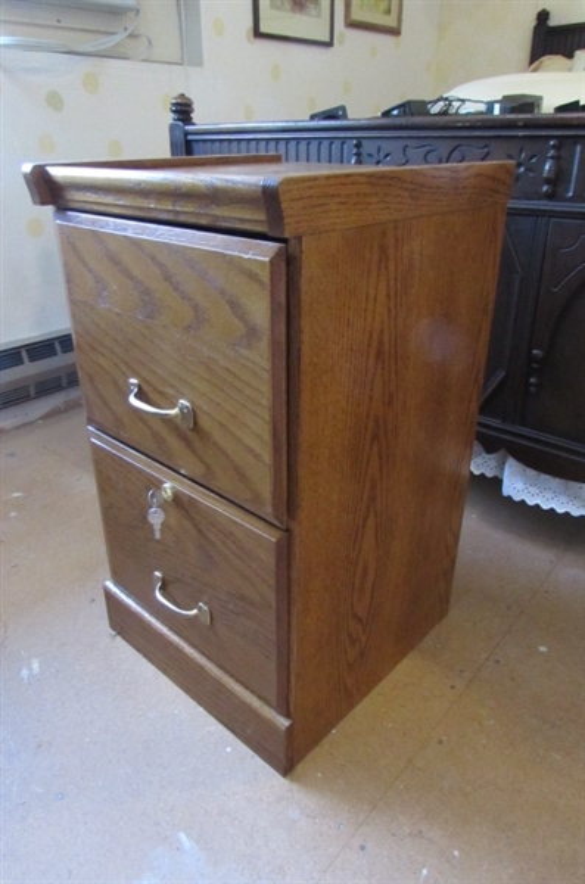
the key in lock near <156, 507> distance to camera	100.4 cm.
pixel <301, 326> distance to camera	74.9 cm.
the upper drawer near <184, 348> distance to camera	86.2 cm.
